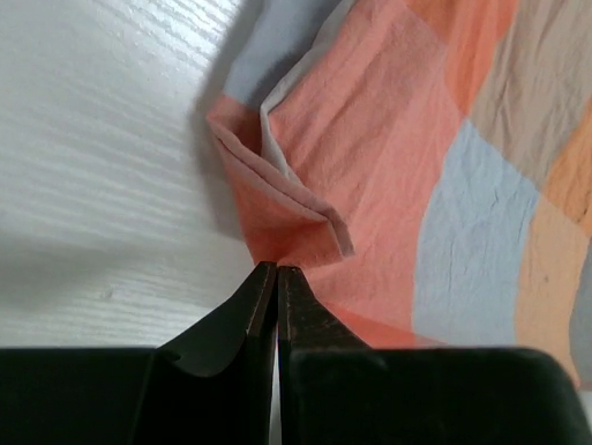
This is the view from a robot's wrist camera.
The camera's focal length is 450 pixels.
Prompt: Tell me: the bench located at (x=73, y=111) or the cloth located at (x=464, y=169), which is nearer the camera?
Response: bench

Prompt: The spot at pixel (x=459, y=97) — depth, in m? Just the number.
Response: 0.210

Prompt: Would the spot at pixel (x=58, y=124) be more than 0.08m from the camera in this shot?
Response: yes

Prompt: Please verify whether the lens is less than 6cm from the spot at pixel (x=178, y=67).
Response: no

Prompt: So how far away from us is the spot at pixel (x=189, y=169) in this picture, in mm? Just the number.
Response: 147

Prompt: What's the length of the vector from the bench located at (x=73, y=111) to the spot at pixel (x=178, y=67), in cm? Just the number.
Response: 3.3

